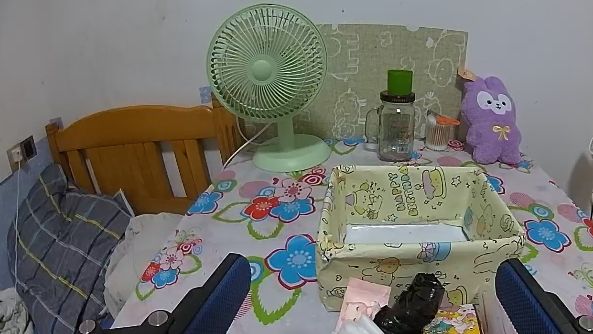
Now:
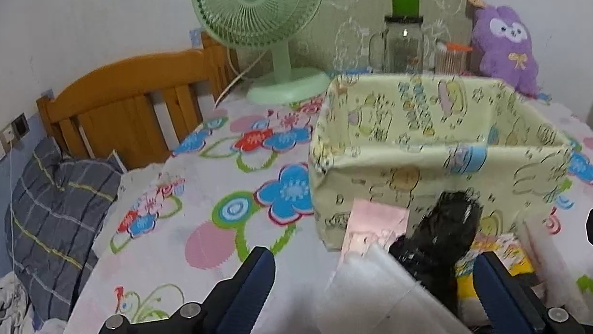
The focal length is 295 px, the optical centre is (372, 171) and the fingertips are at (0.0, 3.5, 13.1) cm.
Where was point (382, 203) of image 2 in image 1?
[371, 281]
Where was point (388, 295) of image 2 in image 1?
out of view
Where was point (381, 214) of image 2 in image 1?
[370, 289]
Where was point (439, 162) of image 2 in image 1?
[413, 255]
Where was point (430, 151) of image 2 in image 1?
[407, 247]
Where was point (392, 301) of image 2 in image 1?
out of view
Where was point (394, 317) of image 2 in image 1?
out of view
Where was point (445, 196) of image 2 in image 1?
[418, 277]
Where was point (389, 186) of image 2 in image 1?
[376, 270]
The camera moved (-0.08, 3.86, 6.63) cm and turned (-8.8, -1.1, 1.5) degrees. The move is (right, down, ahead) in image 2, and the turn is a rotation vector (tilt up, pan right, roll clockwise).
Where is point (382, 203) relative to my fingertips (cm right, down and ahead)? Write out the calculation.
Same point in image 1: (371, 281)
Lens distortion: too large to triangulate
Depth: about 21.5 cm
Right of the camera = (x - centre x) * depth / focal length = (382 - 372) * 21.5 / 295 = 0.7 cm
Down from the camera = (y - centre y) * depth / focal length = (203 - 171) * 21.5 / 295 = 2.3 cm
Offset = (right, down, depth) - fingertips = (0.7, 2.3, 21.5) - (0.0, 3.5, 13.1) = (0.7, -1.2, 8.4) cm
Between the fingers? no
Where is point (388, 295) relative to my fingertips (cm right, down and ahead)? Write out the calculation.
Same point in image 1: out of view, so can't triangulate
Depth: about 12.8 cm
Right of the camera: about 0.8 cm
Down from the camera: about 5.7 cm
Offset = (right, down, depth) - fingertips = (0.8, 5.7, 12.8) - (0.0, 3.5, 13.1) = (0.8, 2.2, -0.3) cm
Between the fingers? no
